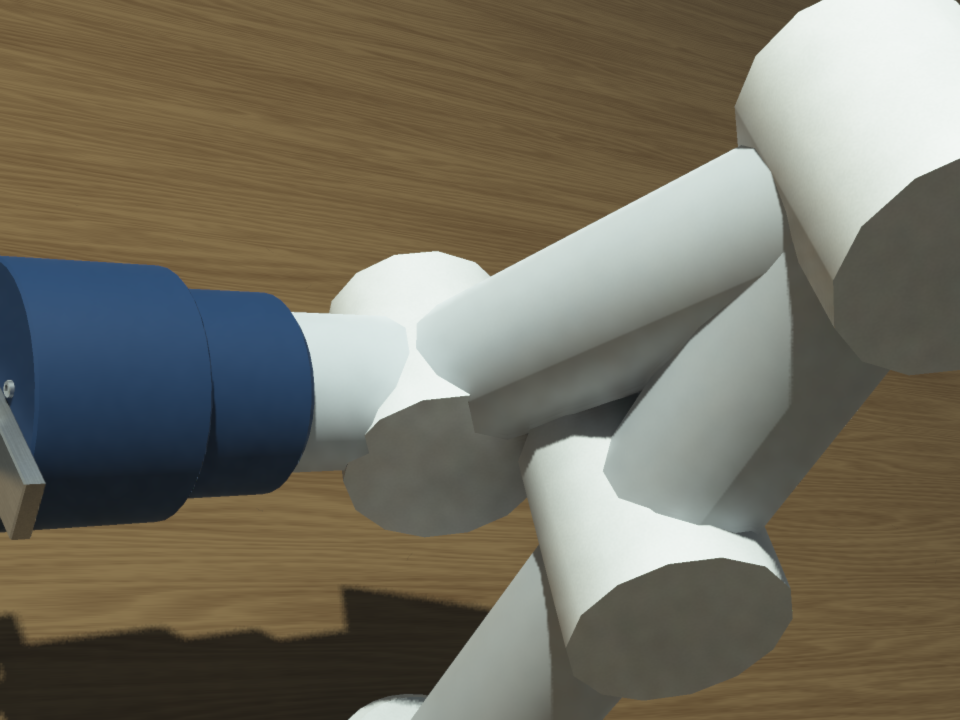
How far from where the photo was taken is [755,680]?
0.723 m

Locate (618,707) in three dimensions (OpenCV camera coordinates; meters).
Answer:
(0.069, 0.172, 0.662)

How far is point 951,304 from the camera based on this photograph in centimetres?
33.6

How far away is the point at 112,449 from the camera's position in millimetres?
382

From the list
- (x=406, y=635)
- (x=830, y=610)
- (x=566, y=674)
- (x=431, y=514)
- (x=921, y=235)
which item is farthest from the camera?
(x=830, y=610)

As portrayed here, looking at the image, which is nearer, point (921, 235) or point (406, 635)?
point (921, 235)

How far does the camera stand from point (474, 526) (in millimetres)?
495

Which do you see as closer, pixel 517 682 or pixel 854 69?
pixel 854 69

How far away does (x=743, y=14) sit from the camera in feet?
5.226

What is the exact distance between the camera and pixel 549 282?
41.8 cm

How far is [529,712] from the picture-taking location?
0.461 m

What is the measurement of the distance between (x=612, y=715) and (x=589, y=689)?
0.711ft

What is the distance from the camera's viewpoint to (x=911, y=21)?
0.346 metres

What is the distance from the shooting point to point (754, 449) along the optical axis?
0.382 meters

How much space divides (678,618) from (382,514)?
0.402 ft

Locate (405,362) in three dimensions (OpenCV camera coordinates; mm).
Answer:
(-26, 1, 462)

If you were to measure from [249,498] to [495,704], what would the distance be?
226 mm

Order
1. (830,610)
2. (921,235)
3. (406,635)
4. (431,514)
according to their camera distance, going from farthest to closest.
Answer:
(830,610)
(406,635)
(431,514)
(921,235)

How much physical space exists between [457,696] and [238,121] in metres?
0.530

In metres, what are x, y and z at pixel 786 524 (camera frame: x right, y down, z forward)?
(0.194, 0.104, 0.846)

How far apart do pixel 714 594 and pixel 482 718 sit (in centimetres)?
11.2

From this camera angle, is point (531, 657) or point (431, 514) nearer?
point (531, 657)

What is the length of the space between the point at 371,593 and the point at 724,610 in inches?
10.51
